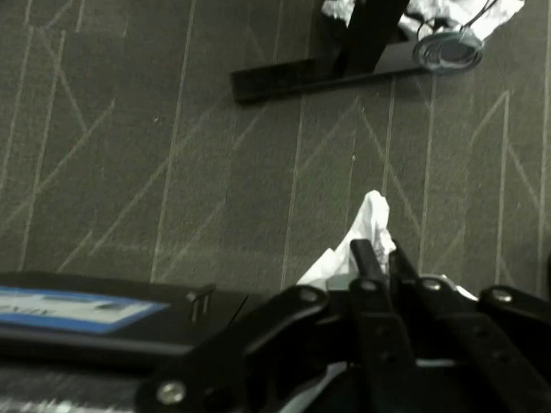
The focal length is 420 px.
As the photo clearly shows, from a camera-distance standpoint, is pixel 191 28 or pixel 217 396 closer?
pixel 217 396

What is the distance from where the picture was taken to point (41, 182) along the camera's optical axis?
3.441 ft

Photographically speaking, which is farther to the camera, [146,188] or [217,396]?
[146,188]

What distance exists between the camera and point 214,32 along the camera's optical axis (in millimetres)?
1098

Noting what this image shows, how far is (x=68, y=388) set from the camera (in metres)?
0.17

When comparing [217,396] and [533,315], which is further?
[533,315]

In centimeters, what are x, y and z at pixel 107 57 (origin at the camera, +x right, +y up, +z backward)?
(-42.1, 37.7, -108.9)

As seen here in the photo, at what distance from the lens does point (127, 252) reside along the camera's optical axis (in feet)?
3.37

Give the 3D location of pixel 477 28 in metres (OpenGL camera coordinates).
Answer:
(0.544, 0.478, -1.106)

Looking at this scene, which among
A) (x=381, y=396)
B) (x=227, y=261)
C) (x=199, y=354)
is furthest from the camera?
(x=227, y=261)

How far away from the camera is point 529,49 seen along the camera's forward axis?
1113 mm

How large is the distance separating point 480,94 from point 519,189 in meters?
0.27

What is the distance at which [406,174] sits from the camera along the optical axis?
3.485ft

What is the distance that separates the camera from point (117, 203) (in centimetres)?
104.3

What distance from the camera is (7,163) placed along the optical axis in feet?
3.46

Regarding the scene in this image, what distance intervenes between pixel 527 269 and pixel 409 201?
1.137 ft

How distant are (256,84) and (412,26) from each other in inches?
17.48

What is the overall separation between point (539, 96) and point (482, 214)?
0.37 m

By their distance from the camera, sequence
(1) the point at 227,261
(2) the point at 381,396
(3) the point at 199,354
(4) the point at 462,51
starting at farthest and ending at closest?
(1) the point at 227,261 > (4) the point at 462,51 > (3) the point at 199,354 > (2) the point at 381,396

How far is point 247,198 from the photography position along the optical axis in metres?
1.05

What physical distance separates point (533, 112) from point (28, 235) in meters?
1.31

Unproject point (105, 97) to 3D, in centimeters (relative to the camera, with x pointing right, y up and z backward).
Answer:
(-42.1, 27.3, -107.6)

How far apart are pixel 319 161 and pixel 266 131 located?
0.510 ft
